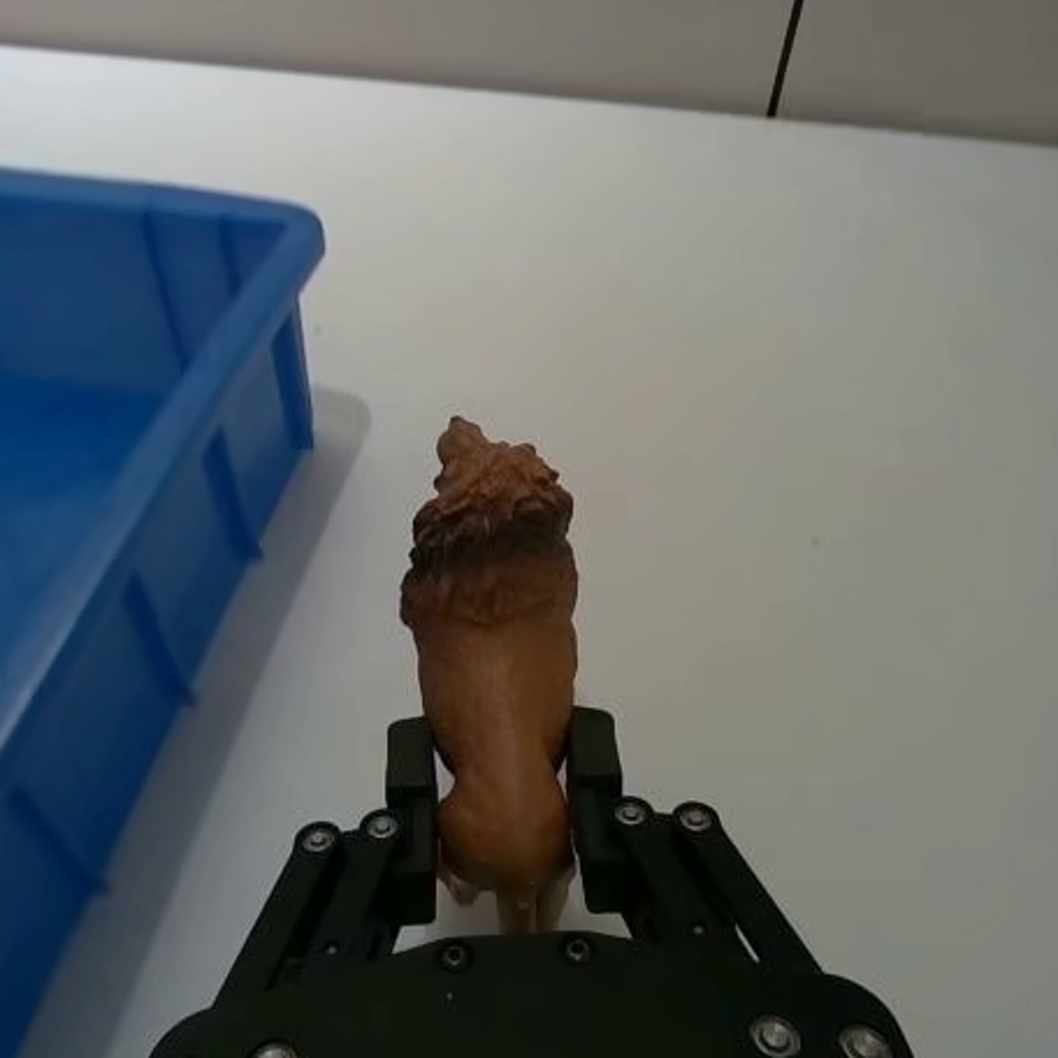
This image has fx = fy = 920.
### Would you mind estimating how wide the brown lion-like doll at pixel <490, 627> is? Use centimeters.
2.8 centimeters.

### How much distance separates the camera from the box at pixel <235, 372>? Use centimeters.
20.8 centimeters.

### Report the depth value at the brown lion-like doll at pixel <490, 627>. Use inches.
6.3 inches.

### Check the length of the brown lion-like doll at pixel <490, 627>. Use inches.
3.1 inches.

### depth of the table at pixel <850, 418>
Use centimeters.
30.3 centimeters.

